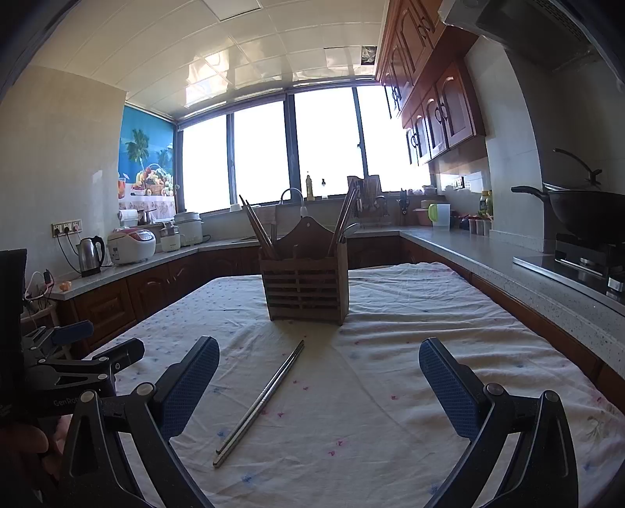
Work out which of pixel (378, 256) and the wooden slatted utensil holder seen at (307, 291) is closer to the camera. wooden slatted utensil holder seen at (307, 291)
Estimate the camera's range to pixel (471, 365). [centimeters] 22.9
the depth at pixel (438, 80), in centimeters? 88.8
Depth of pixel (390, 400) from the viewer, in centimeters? 21.0
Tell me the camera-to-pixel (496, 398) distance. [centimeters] 5.5
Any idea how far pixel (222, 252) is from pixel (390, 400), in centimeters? 160.6
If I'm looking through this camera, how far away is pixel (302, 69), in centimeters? 165.0
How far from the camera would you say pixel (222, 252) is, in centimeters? 161.0
